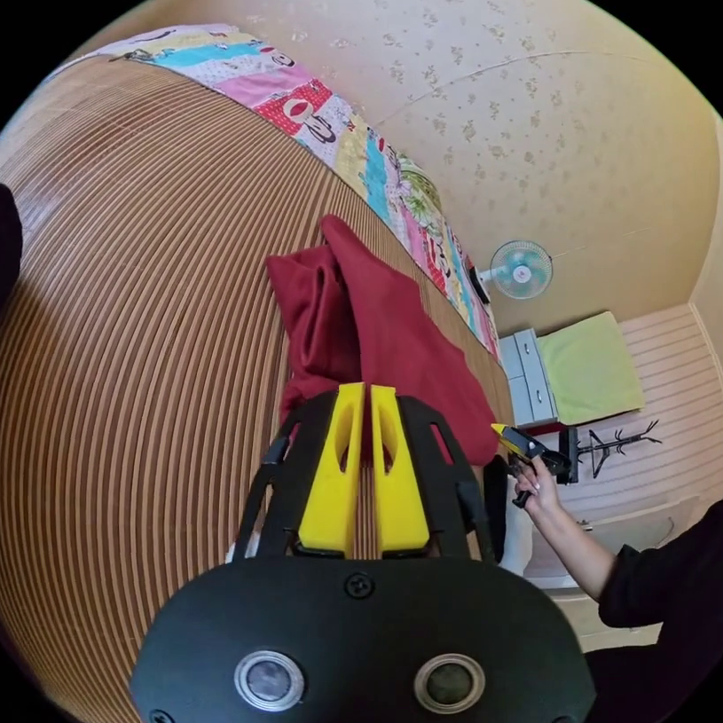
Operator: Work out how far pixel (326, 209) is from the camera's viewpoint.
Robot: 0.397 meters.
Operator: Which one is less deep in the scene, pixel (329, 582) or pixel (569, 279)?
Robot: Pixel (329, 582).
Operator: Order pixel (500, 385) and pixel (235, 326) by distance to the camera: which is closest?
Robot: Pixel (235, 326).
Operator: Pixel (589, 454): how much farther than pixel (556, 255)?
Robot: 0.255 meters.
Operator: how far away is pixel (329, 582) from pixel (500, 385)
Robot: 1.267 meters.
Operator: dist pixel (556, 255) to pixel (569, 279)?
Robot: 0.338 meters.
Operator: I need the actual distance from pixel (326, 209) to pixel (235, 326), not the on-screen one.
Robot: 0.302 meters.
